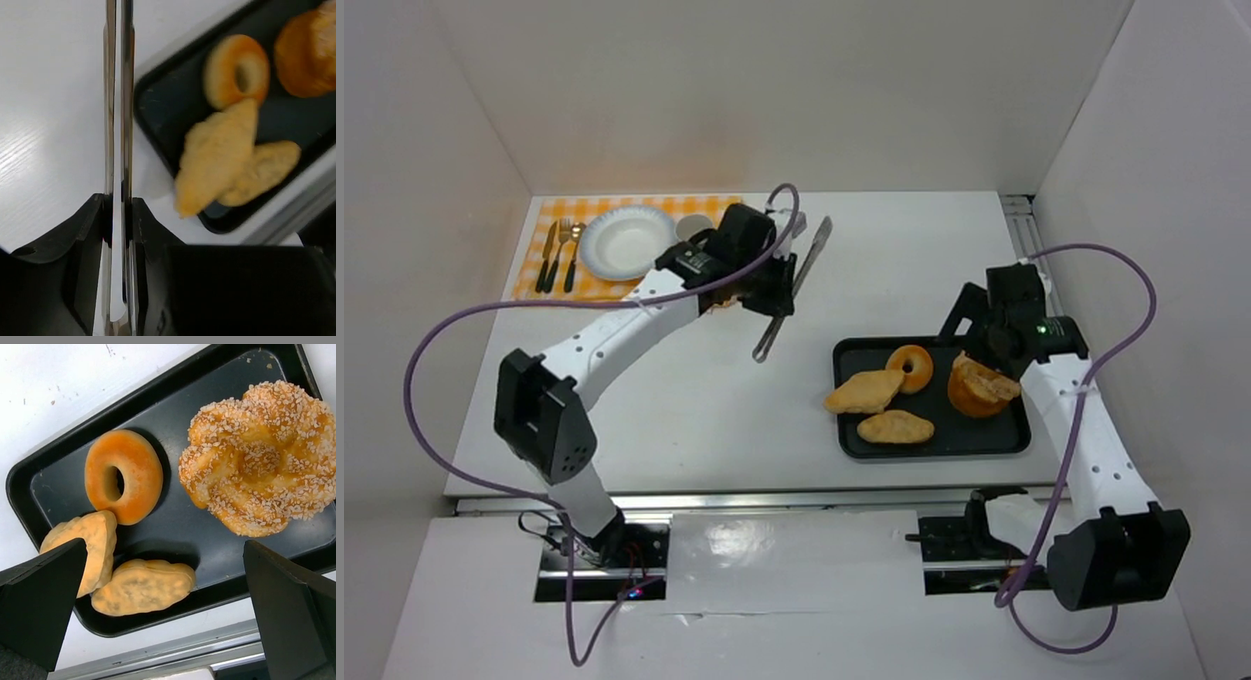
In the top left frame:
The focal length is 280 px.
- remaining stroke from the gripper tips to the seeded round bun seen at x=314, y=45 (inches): 9.1
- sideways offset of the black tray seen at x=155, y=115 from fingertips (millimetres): right by 39
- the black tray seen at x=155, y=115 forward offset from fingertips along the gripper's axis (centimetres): 19.1
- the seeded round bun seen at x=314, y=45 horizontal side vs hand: right
